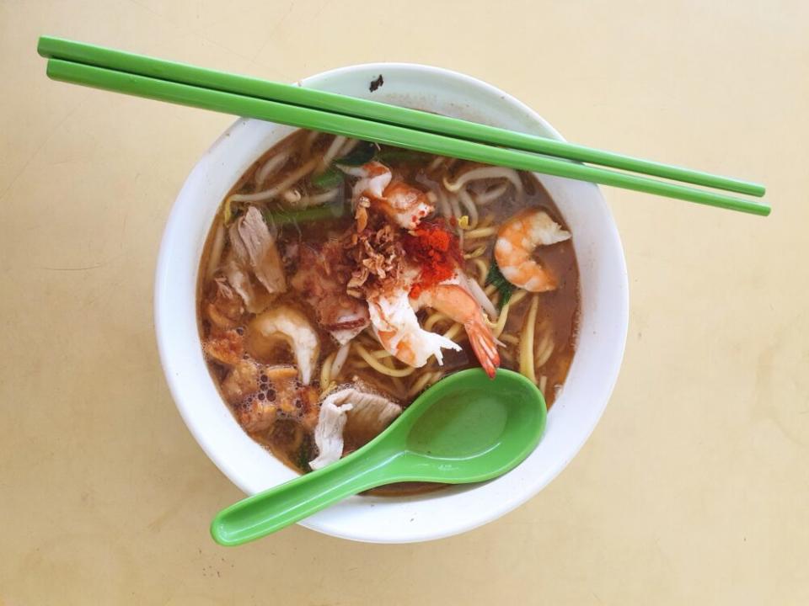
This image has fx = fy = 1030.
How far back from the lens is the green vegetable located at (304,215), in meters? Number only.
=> 0.400
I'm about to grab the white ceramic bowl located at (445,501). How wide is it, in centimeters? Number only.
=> 17.6
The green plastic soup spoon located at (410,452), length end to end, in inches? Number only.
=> 5.5
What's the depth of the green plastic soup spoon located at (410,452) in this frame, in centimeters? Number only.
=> 40.3
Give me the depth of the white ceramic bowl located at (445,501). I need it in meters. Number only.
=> 0.396
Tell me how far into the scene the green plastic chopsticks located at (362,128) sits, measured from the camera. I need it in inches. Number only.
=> 14.0
